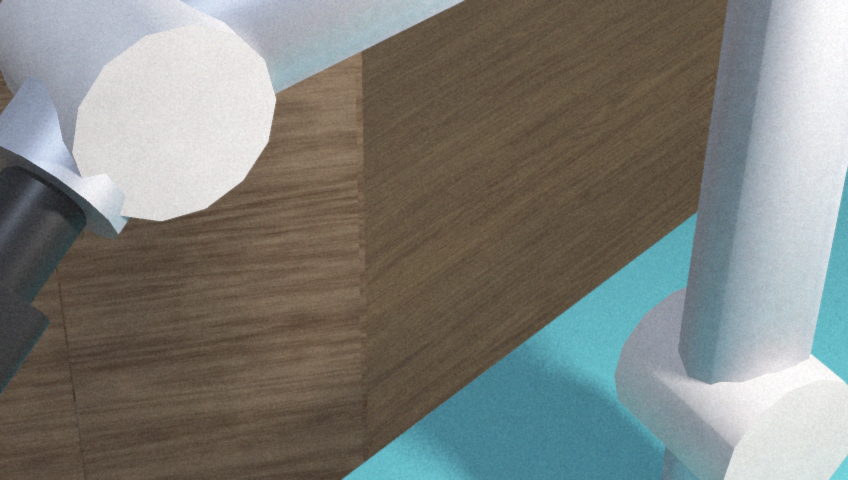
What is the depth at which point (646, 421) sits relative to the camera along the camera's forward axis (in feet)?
3.577

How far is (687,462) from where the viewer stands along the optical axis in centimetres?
106.2

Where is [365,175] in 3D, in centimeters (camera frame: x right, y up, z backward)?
(-9.2, 10.2, -281.4)

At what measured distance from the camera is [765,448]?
3.378 feet

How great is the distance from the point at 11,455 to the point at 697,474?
3.846 ft

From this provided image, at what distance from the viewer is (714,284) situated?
39.64 inches

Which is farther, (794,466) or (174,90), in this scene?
(794,466)

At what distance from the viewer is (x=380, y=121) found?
295.1 centimetres

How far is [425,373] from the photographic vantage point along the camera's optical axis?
94.81 inches

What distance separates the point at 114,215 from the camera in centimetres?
82.9

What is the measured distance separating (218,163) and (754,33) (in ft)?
0.936

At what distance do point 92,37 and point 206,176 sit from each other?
0.286 feet

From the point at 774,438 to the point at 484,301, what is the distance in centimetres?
151.8

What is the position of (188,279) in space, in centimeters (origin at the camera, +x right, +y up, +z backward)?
(-25.8, -4.3, -196.0)

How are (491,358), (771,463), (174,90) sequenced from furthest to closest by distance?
(491,358), (771,463), (174,90)

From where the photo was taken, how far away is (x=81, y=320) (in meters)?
1.957

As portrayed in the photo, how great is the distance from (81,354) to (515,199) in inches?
37.61

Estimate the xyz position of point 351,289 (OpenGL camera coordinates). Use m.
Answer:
(-0.082, -0.056, -2.020)

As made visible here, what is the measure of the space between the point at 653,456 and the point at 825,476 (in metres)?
0.207

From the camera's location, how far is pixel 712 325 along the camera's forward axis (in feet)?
3.346

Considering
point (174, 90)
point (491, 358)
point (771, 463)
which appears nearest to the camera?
point (174, 90)

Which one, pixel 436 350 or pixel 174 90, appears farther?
pixel 436 350
